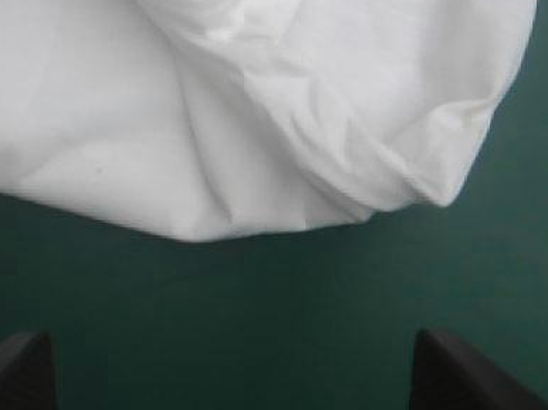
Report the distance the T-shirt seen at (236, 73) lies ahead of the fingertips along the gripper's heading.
4.9 in
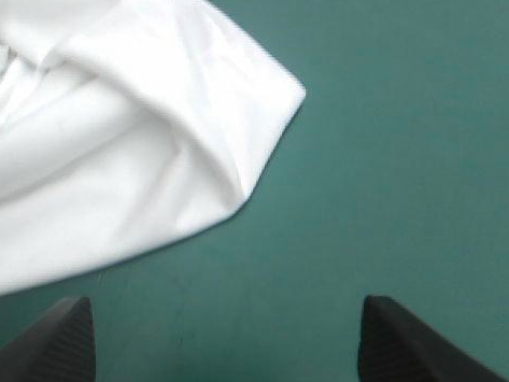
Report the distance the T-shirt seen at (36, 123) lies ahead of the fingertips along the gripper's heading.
5.9 in
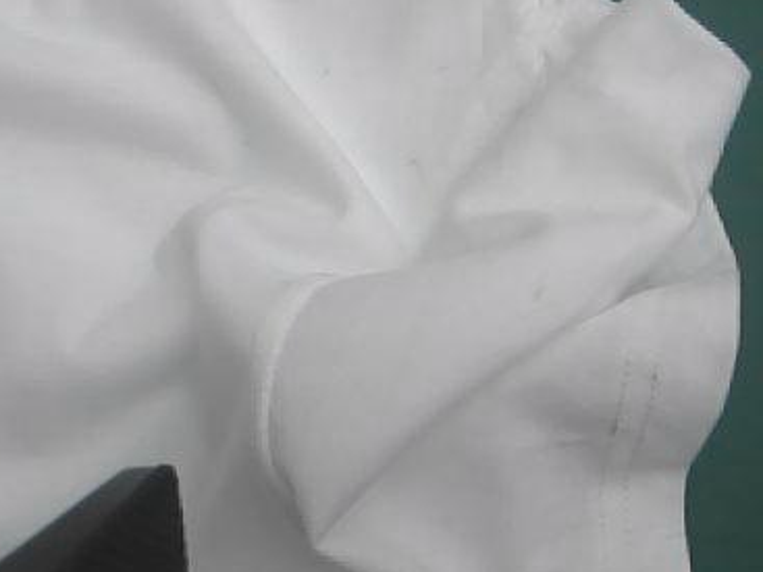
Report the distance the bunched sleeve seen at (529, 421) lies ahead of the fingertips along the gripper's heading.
3.6 in
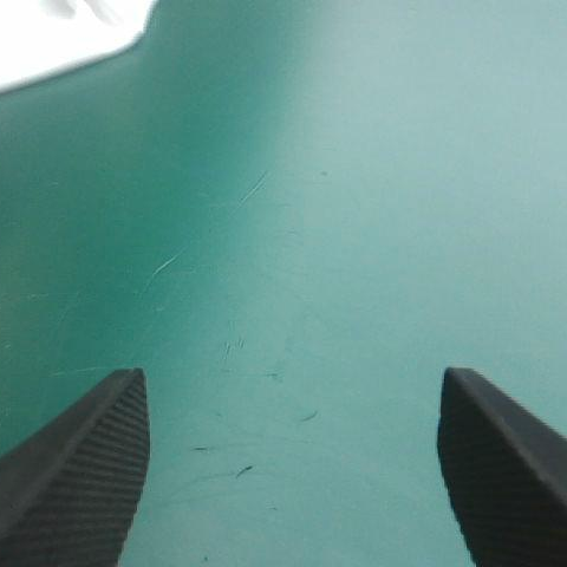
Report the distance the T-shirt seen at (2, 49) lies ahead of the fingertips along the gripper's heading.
12.4 in
